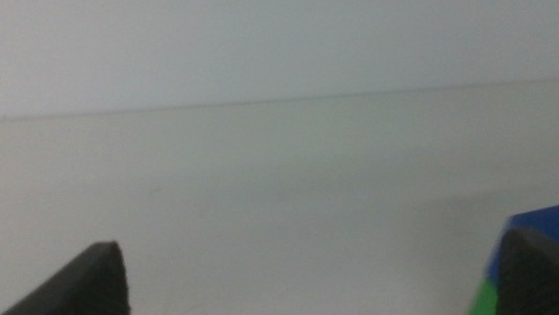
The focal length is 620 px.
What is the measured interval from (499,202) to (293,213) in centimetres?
19.3

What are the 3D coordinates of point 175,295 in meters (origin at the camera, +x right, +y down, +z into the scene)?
(-0.078, 0.103, 0.471)

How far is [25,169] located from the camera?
1.846 ft

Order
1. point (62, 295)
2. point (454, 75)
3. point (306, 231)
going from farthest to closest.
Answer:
point (454, 75), point (306, 231), point (62, 295)

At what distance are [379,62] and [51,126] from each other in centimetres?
34.2

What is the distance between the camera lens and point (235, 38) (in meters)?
0.601

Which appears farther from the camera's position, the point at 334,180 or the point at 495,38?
the point at 495,38

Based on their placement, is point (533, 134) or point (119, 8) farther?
point (533, 134)

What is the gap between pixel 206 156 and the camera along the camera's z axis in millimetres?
592

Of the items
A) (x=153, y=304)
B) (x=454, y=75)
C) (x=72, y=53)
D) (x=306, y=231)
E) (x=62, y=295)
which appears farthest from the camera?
(x=454, y=75)

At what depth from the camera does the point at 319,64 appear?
2.117 ft

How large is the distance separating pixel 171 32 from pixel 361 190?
0.233 m

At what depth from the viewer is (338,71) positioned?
657 mm

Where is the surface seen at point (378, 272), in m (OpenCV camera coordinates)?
(0.080, 0.092, 0.499)

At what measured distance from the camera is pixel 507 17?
2.161 feet

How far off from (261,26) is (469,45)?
9.50 inches

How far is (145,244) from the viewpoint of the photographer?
19.91 inches

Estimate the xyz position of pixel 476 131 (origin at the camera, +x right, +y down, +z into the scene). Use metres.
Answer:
(0.209, -0.027, 0.649)

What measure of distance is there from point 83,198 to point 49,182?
1.50 inches

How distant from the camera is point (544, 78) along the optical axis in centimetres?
73.3

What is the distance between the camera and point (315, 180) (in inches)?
22.69

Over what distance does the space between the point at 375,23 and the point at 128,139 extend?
10.77 inches

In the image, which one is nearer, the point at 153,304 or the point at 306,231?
the point at 153,304
